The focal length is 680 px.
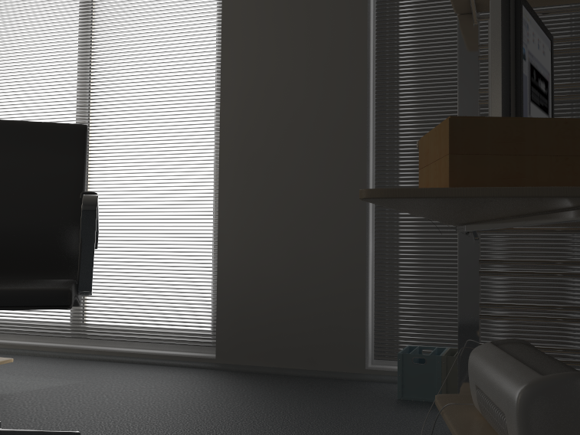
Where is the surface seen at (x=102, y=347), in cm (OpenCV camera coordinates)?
(-107, 74, 393)

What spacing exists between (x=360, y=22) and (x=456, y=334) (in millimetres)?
1595

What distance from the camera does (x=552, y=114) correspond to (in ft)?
6.66

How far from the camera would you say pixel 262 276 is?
3.49 meters

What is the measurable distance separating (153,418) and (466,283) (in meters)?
1.24

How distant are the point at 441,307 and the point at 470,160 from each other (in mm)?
2305

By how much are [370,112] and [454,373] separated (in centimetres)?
135

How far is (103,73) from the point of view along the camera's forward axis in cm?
409

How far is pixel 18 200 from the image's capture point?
2.15 metres

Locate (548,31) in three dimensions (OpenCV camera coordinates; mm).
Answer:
(766, -551, 1991)

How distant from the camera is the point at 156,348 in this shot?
3839 millimetres

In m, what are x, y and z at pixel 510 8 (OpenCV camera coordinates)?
(0.55, -0.52, 1.68)

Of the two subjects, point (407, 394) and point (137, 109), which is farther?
point (137, 109)

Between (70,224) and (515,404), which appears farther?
(70,224)

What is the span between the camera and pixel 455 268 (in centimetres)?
323

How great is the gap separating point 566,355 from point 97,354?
7.99 ft

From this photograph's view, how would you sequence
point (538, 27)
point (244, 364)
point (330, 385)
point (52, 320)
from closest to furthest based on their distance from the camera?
point (538, 27) < point (330, 385) < point (244, 364) < point (52, 320)

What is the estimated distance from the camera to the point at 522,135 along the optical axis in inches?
41.1

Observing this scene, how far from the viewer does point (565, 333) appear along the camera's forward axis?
10.0ft

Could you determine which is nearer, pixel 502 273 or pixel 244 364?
pixel 502 273

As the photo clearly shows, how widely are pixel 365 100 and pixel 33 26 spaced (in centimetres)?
219

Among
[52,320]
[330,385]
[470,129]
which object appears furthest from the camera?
[52,320]

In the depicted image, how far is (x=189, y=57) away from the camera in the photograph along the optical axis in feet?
12.4
